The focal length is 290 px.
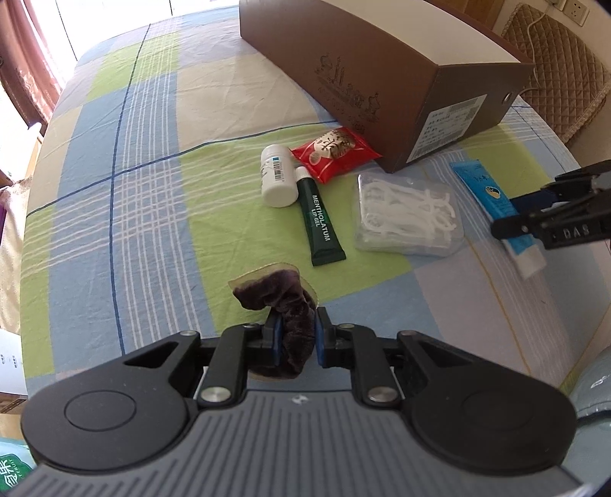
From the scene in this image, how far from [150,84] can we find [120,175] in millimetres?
161

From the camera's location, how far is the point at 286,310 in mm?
144

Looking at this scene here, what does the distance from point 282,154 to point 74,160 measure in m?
0.24

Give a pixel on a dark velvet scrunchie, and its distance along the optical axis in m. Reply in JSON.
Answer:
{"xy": [285, 306], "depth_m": 0.144}

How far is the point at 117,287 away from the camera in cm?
18.4

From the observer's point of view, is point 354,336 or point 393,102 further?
point 393,102

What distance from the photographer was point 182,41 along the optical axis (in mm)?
355

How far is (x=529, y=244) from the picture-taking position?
7.89 inches

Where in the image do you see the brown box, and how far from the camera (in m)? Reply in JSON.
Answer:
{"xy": [366, 73], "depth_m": 0.200}

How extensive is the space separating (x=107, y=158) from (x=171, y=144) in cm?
7.5

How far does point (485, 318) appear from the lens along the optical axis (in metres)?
0.19

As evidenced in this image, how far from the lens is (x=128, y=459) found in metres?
0.03

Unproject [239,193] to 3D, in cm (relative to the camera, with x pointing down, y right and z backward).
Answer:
(-4.1, -5.0, -22.8)

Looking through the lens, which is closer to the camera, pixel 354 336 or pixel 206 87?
pixel 354 336

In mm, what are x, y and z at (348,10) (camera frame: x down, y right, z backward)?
(-191, 40, -173)

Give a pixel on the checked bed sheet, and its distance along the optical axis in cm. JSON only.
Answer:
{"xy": [133, 190], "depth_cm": 22.3}

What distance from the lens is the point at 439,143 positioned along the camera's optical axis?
0.813 ft

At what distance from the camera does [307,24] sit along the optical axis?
0.22m

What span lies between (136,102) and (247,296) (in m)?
0.30

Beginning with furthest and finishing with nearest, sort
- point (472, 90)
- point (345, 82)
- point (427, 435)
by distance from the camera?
point (345, 82), point (472, 90), point (427, 435)
